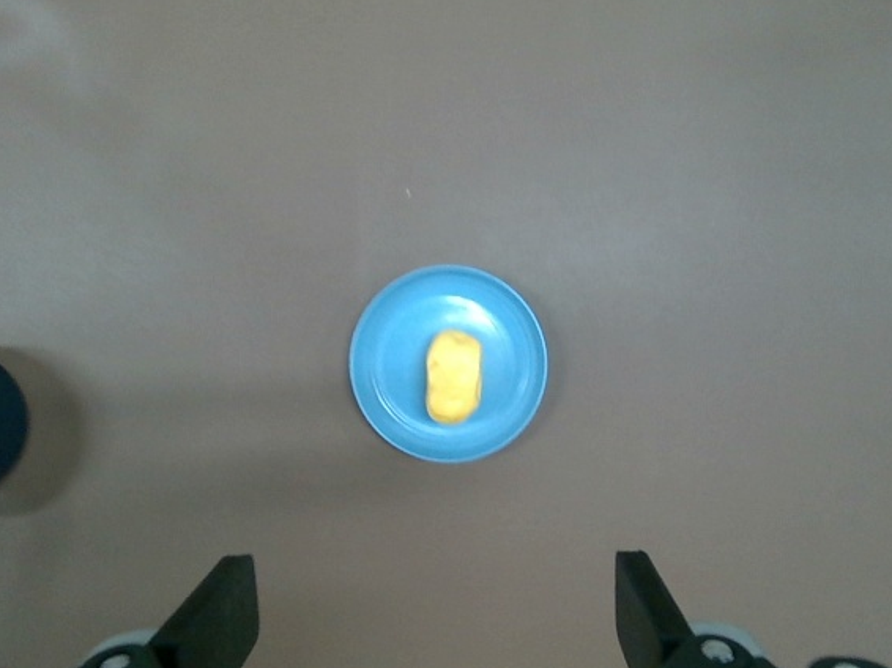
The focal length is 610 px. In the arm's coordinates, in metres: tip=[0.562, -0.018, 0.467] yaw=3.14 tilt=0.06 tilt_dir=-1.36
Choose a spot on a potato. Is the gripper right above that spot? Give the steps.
Potato: pixel (453, 378)
Going straight down, the gripper lands at: (467, 378)
Gap right in the picture ≈ -0.014 m
Gap up in the picture ≈ 0.000 m
Picture right, in the arm's axes = (cos(yaw), sin(yaw)) = (cos(3.14), sin(3.14)) = (-1.000, 0.002)
Picture up, in the arm's axes = (-sin(yaw), cos(yaw)) = (-0.002, -1.000)
Move = gap right × picture right + gap up × picture up = -0.014 × (-1.000, 0.002) + 0.000 × (-0.002, -1.000) = (0.014, 0.000) m
Goal = tip + move = (0.562, -0.018) + (0.014, 0.000) = (0.576, -0.018) m
Distance to move = √(0.014² + 0.000²) = 0.014 m
Lined up (within 0.02 m)? 0.014 < 0.02, so yes
